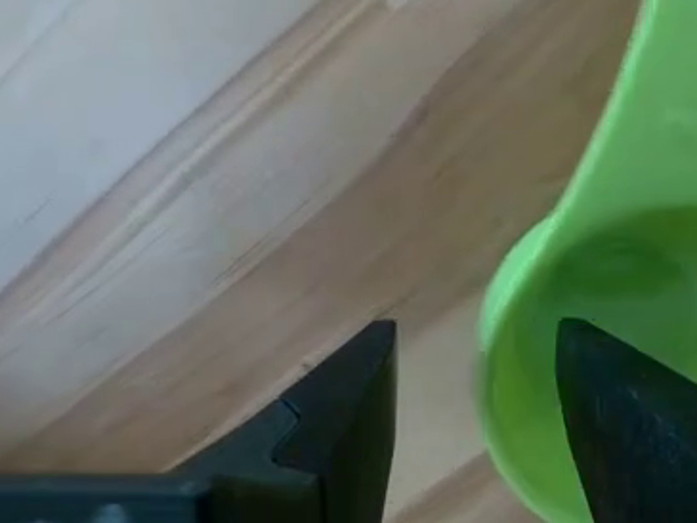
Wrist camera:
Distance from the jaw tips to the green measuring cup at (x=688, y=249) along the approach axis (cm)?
1.4 cm
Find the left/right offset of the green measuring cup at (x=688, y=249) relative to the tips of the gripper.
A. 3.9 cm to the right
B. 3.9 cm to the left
A
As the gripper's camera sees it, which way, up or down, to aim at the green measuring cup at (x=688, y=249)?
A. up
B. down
A
